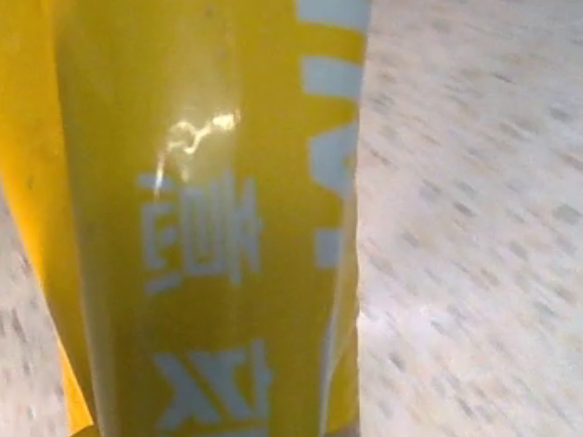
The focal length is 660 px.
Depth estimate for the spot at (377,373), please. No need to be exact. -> 19 cm
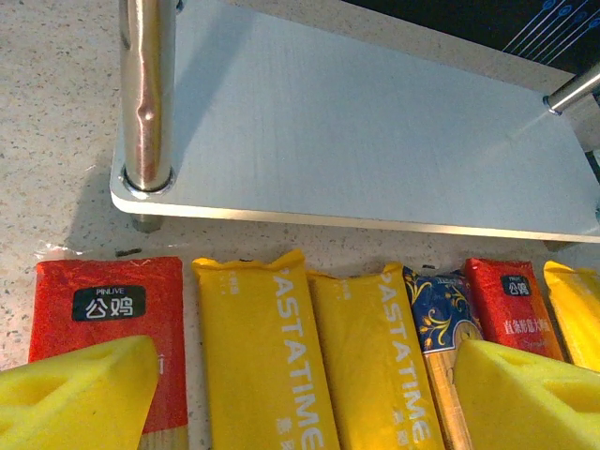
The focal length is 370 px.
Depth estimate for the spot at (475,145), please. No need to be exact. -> 36 cm
